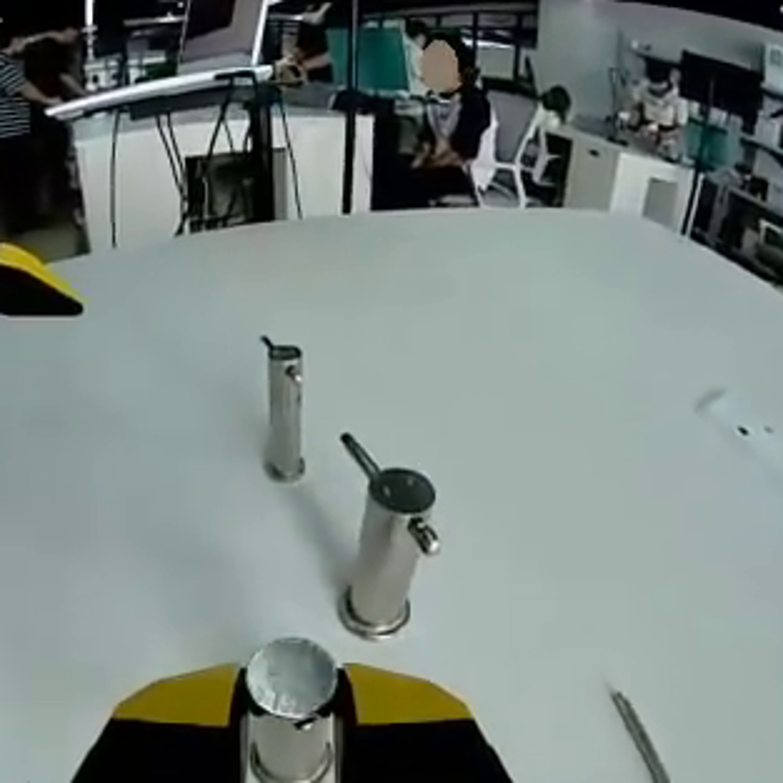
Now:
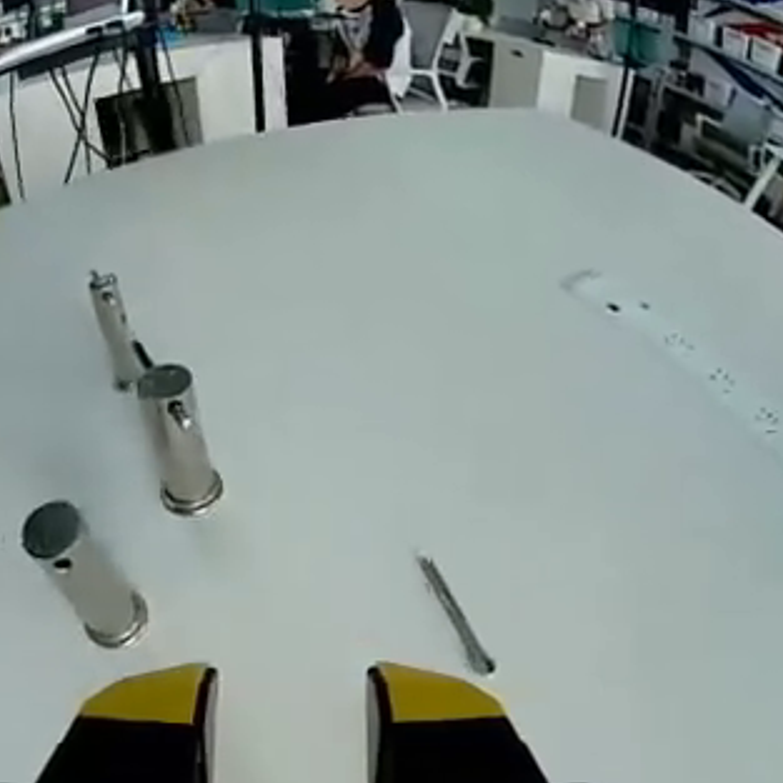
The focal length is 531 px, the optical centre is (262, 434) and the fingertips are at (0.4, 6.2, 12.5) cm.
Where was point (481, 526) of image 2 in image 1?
[660, 656]
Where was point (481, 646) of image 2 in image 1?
[669, 782]
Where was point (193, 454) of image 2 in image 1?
[402, 577]
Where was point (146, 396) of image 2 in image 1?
[379, 506]
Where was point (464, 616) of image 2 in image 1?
[650, 749]
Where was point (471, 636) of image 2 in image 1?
[656, 768]
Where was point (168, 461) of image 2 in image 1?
[370, 580]
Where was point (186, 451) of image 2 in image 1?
[396, 574]
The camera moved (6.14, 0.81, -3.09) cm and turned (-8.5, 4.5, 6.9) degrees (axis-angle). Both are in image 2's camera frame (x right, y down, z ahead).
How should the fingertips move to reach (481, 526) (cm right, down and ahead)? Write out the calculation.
In image 1: (660, 656)
Lens distortion: too large to triangulate
Depth ≈ 20.5 cm
Right of the camera ≈ 9.1 cm
Down from the camera ≈ 3.8 cm
From the fingertips = (right, down, depth) − fingertips = (9.1, 3.8, 20.5) − (0.4, 6.2, 12.5) = (8.7, -2.4, 8.0) cm
If I closed now, would that point be between the fingertips? no
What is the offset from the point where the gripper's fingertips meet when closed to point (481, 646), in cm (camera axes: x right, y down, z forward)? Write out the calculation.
In image 1: (669, 782)
Lens distortion: too large to triangulate
Depth ≈ 17.0 cm
Right of the camera ≈ 8.0 cm
Down from the camera ≈ 7.7 cm
From the fingertips = (right, down, depth) − fingertips = (8.0, 7.7, 17.0) − (0.4, 6.2, 12.5) = (7.6, 1.5, 4.5) cm
If I closed now, would that point be between the fingertips? no
